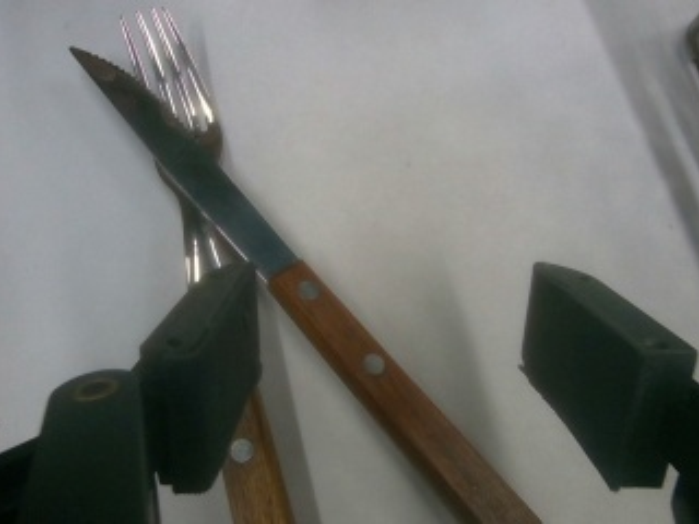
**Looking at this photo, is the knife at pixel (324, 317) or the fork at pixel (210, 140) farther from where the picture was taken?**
The fork.

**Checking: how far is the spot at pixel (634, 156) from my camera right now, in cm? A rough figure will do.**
15 cm.

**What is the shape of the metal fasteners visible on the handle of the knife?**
The metal fasteners are round.

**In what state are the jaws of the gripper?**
Open, with a gap between them

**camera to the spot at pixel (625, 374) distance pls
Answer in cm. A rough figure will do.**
7 cm.

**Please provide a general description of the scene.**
A knife with a brown wooden handle lies across a metal fork, which also has a wooden handle, on a white surface. Two dark gripper jaws, set apart from each other, appear in the lower part of the view.

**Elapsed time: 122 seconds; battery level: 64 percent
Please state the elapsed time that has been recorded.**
122 seconds

